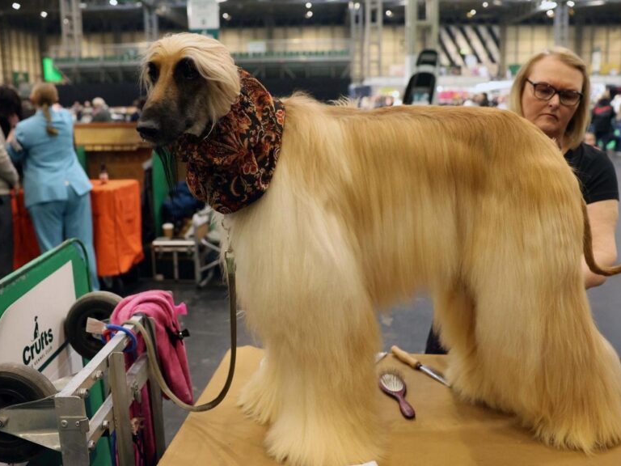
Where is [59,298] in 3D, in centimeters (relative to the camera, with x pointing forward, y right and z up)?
(185, -80, -21)

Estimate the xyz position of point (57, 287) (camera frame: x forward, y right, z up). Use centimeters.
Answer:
(184, -80, -17)

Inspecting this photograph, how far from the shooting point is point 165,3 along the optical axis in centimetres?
2101

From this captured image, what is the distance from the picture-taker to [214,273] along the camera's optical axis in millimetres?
5074

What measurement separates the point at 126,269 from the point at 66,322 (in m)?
2.82

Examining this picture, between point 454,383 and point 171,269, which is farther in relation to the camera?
point 171,269

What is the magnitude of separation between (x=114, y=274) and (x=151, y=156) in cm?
136

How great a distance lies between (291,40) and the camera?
2247 cm

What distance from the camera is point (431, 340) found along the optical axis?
2.56 meters

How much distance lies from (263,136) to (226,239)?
31 centimetres

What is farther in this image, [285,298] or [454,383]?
[454,383]

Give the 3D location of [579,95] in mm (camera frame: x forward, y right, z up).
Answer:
(1750, 834, 427)

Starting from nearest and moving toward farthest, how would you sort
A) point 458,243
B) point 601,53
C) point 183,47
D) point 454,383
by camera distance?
point 183,47
point 458,243
point 454,383
point 601,53

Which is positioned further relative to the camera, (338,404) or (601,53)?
(601,53)

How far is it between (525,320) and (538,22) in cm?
2705

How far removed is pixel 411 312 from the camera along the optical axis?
13.9 feet

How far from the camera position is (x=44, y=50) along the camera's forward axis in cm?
1594

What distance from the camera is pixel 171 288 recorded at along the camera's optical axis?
15.7 feet

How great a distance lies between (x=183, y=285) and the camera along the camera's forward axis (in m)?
4.87

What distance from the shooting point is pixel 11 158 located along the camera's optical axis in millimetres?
4033

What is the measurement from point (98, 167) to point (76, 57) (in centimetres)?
1520

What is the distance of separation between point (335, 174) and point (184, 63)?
417 mm

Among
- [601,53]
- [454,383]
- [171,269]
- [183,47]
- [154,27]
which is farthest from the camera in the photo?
[601,53]
